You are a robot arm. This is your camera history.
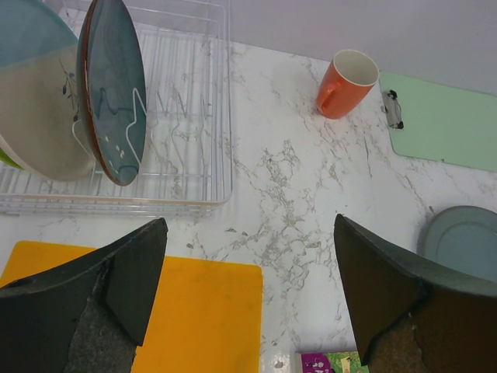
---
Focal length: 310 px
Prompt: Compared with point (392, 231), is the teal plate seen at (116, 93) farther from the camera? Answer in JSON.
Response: {"result": false}

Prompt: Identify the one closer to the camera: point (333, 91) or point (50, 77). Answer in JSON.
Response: {"result": "point (50, 77)"}

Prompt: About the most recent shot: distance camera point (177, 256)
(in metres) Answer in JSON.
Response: {"result_m": 0.408}

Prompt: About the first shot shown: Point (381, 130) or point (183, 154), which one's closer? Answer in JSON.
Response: {"result": "point (183, 154)"}

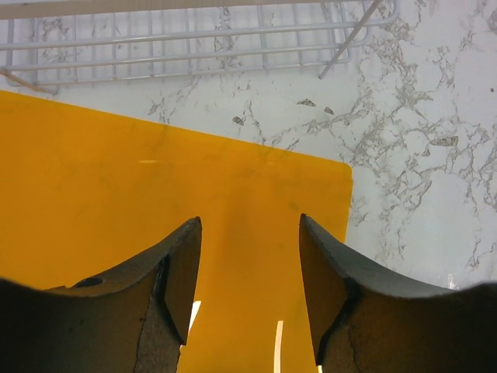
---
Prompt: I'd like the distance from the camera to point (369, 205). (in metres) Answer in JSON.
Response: {"result_m": 0.251}

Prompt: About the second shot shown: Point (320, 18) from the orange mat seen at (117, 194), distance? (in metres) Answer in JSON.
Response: {"result_m": 0.240}

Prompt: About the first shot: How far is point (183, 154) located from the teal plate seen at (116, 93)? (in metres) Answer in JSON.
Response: {"result_m": 0.155}

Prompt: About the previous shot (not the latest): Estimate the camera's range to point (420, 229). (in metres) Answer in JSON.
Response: {"result_m": 0.507}

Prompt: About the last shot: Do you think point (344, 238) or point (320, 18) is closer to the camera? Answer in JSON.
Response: {"result": "point (344, 238)"}

